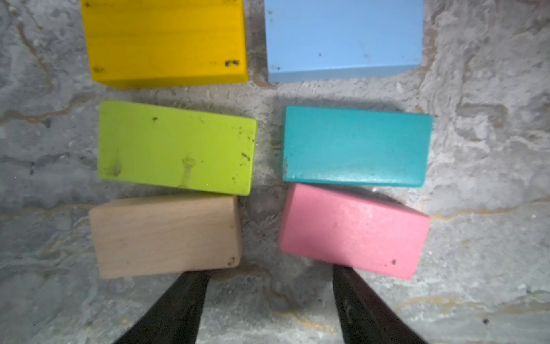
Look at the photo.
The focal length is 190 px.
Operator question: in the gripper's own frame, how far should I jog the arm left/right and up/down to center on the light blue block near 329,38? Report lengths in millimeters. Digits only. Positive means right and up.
(22, 94)
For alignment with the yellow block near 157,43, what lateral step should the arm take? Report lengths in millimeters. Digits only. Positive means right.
-43
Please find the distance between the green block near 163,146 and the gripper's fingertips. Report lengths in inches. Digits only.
2.9
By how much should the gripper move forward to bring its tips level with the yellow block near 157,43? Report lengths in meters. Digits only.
0.021
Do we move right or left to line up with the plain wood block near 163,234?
left
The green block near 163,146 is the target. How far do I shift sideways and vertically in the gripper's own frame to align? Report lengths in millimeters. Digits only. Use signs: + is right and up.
(-43, 59)
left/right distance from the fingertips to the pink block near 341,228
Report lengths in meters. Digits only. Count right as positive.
0.030
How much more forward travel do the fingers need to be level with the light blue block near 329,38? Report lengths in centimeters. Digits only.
2.3
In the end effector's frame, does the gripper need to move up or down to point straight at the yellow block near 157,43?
up
